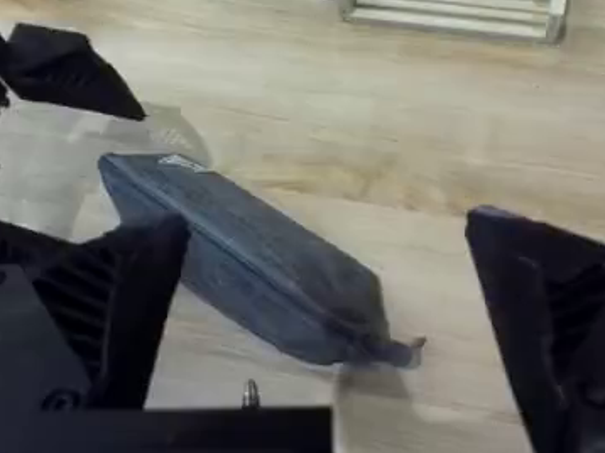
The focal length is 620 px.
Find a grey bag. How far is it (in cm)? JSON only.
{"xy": [269, 272], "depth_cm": 37.7}
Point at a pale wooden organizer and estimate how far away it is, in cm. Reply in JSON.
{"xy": [497, 0], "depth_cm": 51.5}
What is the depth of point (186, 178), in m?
0.445
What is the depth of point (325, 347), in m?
0.399
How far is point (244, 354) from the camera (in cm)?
45.4
